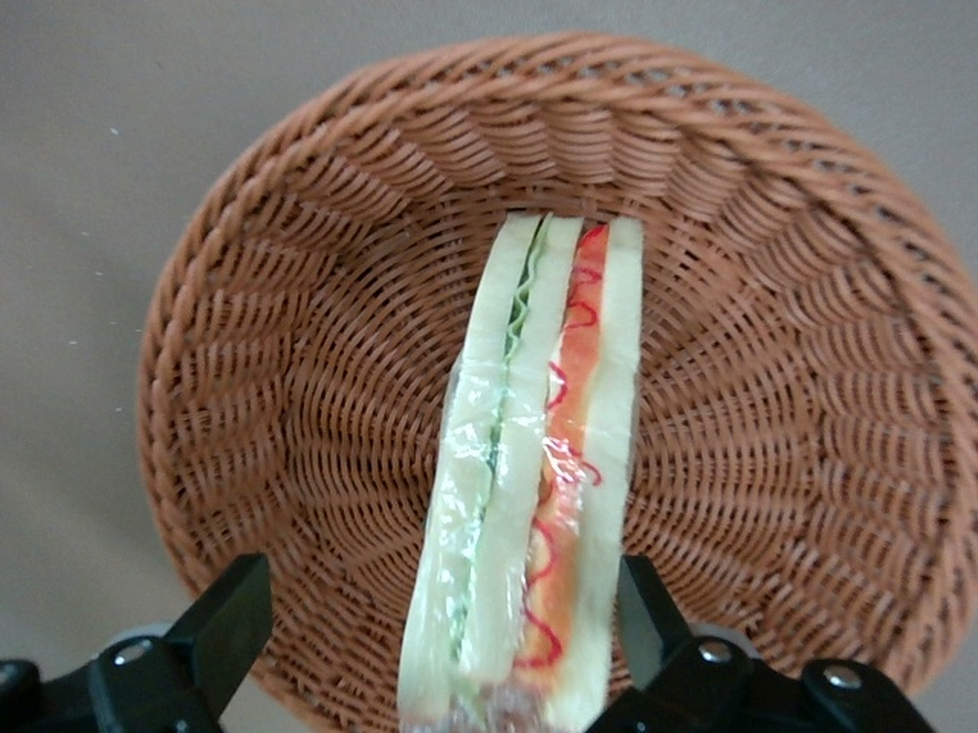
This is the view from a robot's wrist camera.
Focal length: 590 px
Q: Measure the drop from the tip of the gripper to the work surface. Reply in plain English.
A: I'd estimate 4.0 in.
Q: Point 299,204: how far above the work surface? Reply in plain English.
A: It's 1.8 in up.
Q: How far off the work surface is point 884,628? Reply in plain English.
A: Its height is 1.9 in.
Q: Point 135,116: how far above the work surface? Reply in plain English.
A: Its height is 0.0 in.
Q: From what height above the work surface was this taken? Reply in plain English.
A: The camera is at 9.4 in.
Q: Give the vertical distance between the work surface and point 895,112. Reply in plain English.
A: Its height is 0.0 in.
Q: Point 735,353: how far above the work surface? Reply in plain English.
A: It's 0.6 in up.
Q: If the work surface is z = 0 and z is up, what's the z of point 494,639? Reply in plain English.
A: It's 4.8 in up.
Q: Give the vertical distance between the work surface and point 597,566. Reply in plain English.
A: Its height is 4.2 in.
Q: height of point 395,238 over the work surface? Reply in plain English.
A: Its height is 0.6 in.
